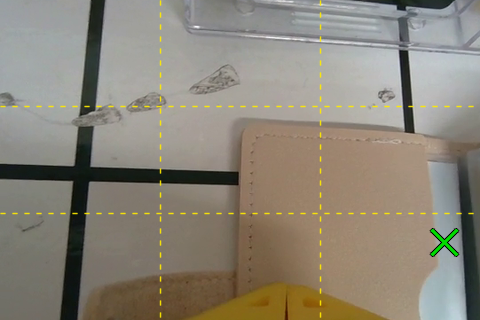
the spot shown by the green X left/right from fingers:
right 52 millimetres
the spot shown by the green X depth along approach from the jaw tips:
24 millimetres
